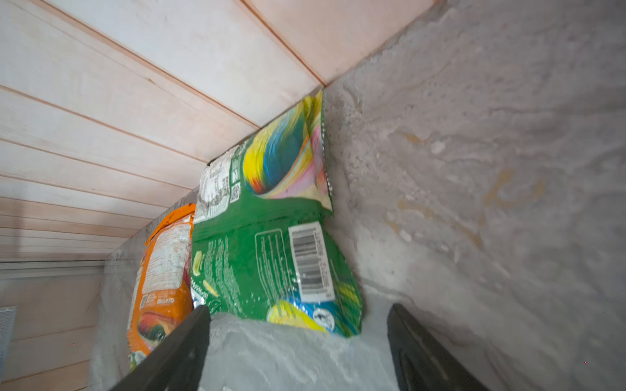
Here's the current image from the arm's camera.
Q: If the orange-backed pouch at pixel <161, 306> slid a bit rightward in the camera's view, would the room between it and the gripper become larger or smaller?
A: Smaller.
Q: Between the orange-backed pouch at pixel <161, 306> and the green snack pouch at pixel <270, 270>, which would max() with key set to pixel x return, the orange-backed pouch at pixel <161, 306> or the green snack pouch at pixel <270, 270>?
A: The green snack pouch.
